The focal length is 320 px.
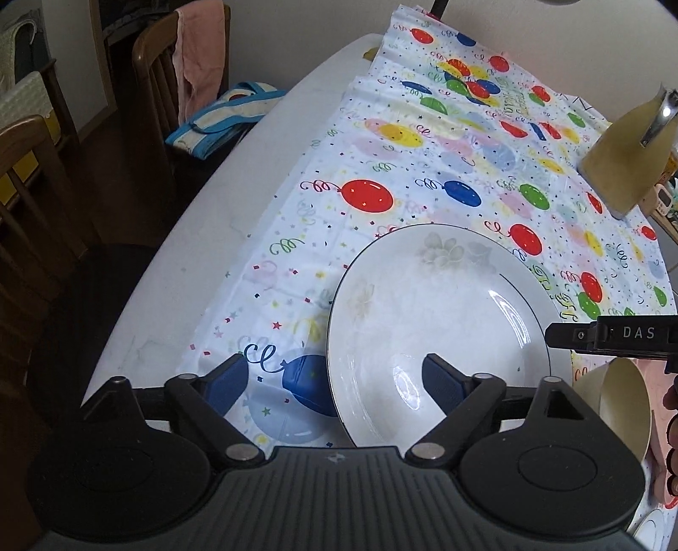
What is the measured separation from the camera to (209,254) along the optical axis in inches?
8.94

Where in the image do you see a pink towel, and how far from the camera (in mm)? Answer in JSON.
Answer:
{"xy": [198, 46], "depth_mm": 585}

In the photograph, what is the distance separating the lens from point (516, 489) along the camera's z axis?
4.3 cm

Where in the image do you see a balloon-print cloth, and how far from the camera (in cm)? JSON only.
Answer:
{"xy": [445, 140], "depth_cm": 35.8}

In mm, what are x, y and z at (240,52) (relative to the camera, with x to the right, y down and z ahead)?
(-281, -684, 733)

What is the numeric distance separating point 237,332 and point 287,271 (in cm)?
5.9

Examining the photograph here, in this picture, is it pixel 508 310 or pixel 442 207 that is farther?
pixel 442 207

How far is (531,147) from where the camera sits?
1.315ft

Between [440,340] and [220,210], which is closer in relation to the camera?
[440,340]

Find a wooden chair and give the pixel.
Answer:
(153, 63)

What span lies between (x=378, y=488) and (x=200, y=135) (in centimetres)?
75.7

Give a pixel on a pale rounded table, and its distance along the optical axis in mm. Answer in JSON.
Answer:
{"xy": [178, 271], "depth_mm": 215}

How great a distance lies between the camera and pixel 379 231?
26.7cm

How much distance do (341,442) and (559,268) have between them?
0.298m

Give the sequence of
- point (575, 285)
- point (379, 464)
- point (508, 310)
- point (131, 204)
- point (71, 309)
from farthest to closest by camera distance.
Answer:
point (131, 204), point (71, 309), point (575, 285), point (508, 310), point (379, 464)

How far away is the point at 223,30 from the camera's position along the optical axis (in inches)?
24.19

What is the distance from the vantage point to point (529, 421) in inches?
2.48

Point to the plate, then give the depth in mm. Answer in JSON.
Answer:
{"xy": [440, 321], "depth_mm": 228}

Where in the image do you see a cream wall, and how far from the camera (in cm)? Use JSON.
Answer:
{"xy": [305, 21], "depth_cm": 63.2}

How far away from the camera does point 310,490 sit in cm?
4.9

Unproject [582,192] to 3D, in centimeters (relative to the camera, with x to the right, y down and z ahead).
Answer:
(39.1, -14.2, 37.3)

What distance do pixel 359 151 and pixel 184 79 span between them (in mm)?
625

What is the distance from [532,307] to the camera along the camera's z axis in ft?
0.763
